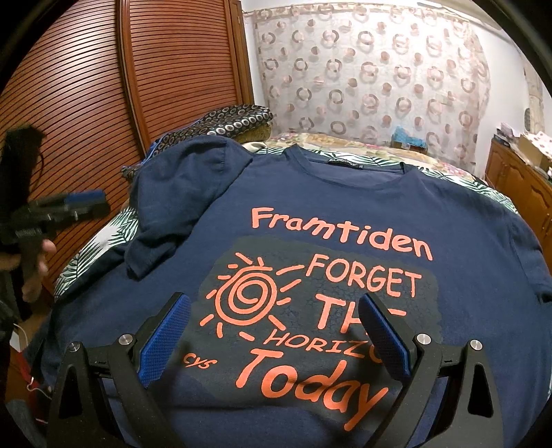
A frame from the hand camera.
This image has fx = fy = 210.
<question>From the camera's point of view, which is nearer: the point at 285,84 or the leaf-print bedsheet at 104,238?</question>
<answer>the leaf-print bedsheet at 104,238</answer>
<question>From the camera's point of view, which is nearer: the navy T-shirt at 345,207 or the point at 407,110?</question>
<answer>the navy T-shirt at 345,207</answer>
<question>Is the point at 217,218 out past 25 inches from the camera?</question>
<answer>no</answer>
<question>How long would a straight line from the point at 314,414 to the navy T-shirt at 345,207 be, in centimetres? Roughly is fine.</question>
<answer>23 centimetres</answer>
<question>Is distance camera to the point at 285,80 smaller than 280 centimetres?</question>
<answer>yes</answer>
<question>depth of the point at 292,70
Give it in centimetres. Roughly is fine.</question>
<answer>162 centimetres</answer>
